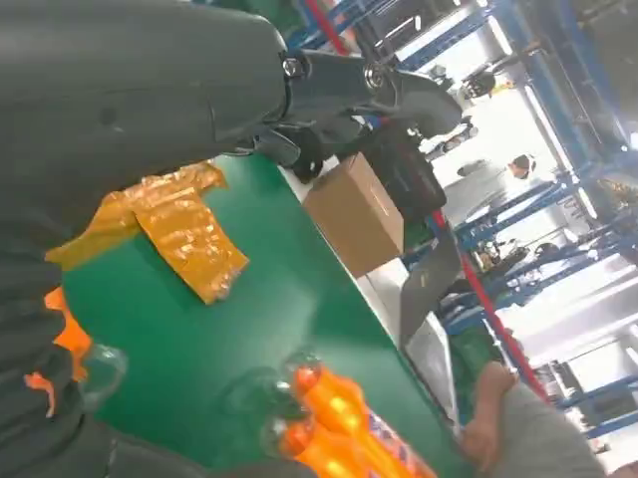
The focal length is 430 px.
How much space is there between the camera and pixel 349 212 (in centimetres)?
86.1

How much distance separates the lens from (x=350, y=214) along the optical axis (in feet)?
2.83

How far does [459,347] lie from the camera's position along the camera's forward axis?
2.25m

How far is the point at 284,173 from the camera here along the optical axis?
88.5 cm

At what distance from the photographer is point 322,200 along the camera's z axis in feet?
2.83
